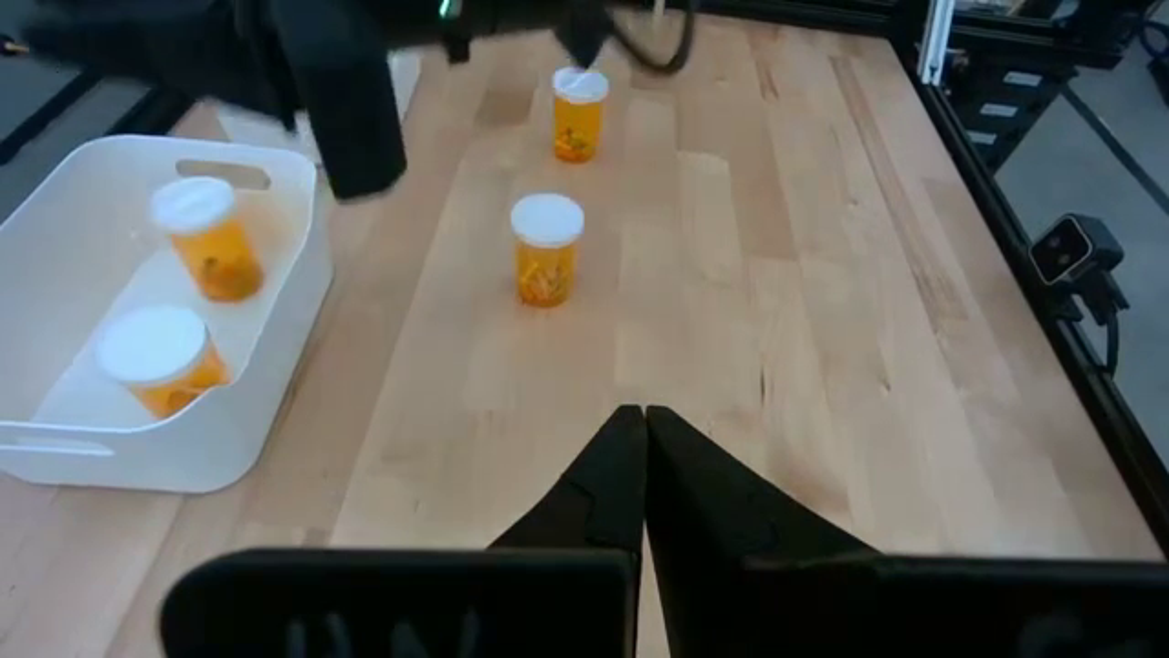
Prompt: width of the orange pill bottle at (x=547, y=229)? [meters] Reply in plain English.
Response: I'd say 0.04 metres.

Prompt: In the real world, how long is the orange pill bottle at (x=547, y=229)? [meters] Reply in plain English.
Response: Approximately 0.07 metres.

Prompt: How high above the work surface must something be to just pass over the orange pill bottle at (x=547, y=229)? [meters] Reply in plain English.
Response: Its top is 0.06 metres up.

